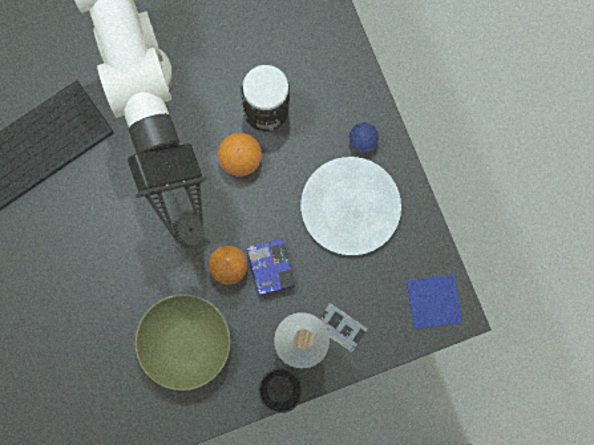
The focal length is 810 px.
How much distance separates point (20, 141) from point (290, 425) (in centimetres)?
107.3

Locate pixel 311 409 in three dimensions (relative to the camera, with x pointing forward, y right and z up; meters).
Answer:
(2.176, 0.039, -0.506)

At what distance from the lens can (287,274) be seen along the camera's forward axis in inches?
59.26

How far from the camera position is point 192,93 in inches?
62.60

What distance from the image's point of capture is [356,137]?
153.2cm

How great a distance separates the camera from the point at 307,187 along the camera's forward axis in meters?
1.55

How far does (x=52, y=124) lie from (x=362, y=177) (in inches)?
24.09

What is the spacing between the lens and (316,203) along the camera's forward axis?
1.55 meters

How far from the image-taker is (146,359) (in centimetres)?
146.6

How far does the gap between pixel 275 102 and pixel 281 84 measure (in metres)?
0.04

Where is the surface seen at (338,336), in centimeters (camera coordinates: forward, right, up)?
(151.7, 7.7, -21.5)

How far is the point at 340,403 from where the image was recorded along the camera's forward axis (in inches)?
85.87

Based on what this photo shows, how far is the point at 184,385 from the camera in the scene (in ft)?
4.77
